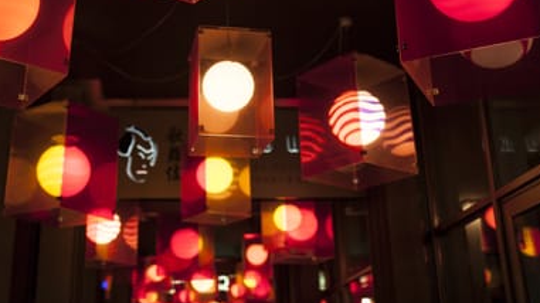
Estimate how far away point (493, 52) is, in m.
2.521
